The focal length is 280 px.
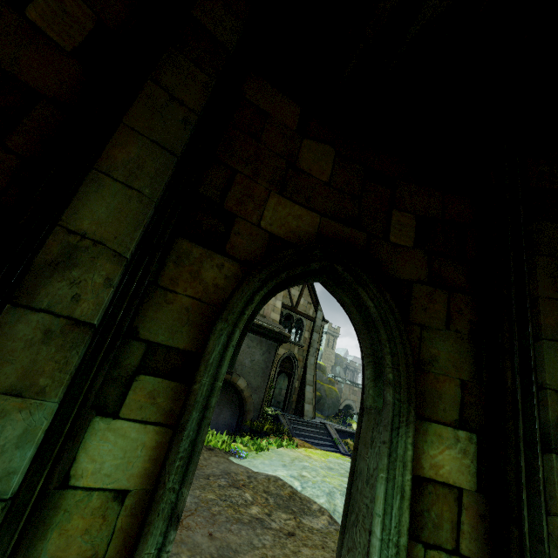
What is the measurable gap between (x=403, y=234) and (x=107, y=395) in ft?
9.41

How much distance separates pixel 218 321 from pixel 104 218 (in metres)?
0.98

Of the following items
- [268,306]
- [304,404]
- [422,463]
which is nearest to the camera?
[422,463]

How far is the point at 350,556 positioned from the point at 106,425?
7.29ft

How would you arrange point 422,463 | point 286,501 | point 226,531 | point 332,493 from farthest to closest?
point 332,493, point 286,501, point 226,531, point 422,463

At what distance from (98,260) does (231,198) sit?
1228 millimetres

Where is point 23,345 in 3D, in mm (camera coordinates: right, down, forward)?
(-1117, 292, 1222)

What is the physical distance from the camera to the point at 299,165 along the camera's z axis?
9.26ft

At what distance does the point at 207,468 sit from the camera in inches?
308

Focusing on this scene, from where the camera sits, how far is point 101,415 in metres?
1.66

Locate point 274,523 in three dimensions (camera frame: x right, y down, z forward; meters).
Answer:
(-0.10, 5.11, 5.83)

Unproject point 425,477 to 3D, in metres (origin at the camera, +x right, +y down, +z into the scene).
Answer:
(1.13, 1.52, 2.14)

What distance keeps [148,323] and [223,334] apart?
1.71 feet

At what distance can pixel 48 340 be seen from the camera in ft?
4.17

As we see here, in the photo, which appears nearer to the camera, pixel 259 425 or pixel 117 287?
pixel 117 287

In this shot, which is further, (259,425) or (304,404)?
(304,404)

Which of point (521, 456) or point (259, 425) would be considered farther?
point (259, 425)

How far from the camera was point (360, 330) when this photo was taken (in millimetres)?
2699

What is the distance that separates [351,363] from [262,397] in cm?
5860

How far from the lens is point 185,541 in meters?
4.48

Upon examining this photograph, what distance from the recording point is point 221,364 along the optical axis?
2055mm

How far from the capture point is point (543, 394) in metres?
2.01

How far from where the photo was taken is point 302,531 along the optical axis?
582cm
